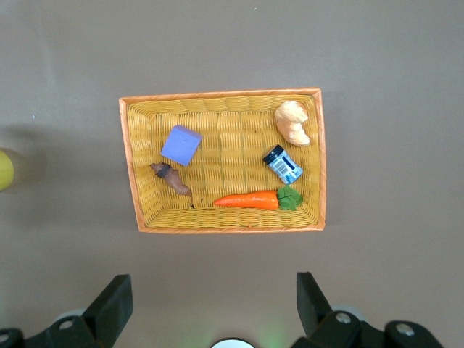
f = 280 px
the yellow tray at [221, 94] breadth (inches): 15.5
